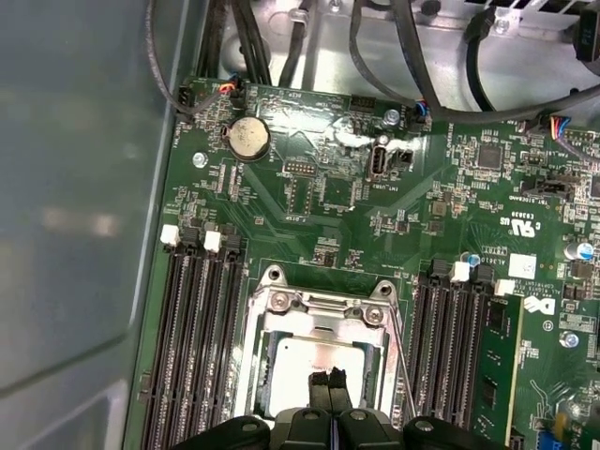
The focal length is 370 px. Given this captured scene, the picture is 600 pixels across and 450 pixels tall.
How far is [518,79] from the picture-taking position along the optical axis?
0.204 m

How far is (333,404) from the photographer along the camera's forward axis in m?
0.122

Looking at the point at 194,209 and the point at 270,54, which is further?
the point at 270,54

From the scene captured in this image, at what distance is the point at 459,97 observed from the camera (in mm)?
203

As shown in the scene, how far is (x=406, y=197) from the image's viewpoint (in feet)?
0.616

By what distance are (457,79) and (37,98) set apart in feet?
0.642

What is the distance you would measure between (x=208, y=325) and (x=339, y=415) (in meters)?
0.094

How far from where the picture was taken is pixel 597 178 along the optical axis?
0.609 feet

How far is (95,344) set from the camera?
150 millimetres

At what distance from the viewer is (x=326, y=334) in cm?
17.8

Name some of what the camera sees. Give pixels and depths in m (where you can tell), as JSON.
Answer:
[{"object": "green circuit board", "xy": [323, 187], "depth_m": 0.189}, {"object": "thin silver window-frame cpu cover", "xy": [319, 304]}, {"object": "small flat silver-grey square cpu", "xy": [289, 360], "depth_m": 0.176}]

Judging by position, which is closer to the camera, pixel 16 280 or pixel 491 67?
pixel 16 280

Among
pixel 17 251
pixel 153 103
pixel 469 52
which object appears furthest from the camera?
pixel 469 52

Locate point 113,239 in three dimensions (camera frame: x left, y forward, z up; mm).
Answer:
(77, 154, -4)

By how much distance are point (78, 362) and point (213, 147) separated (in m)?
0.113

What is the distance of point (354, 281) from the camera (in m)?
0.186

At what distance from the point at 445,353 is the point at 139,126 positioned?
0.177m

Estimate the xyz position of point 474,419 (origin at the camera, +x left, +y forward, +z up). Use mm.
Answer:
(-83, 174, -89)
